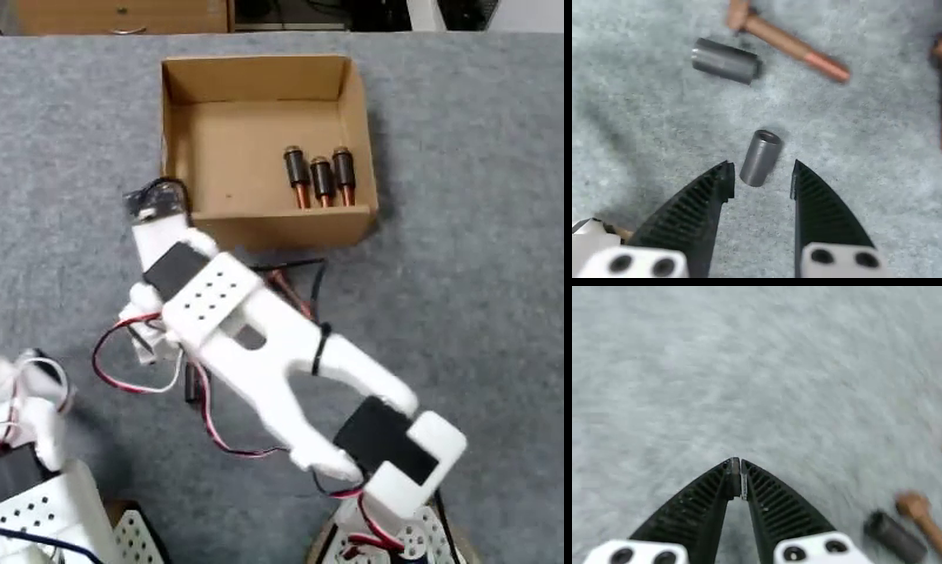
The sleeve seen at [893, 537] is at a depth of 15.1 cm.
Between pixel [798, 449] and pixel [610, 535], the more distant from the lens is pixel [798, 449].
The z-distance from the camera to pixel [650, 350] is 16.6 cm.
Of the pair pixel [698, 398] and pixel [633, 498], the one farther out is pixel [698, 398].
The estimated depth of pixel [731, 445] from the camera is 15.7 cm.
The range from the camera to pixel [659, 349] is 16.7 cm.
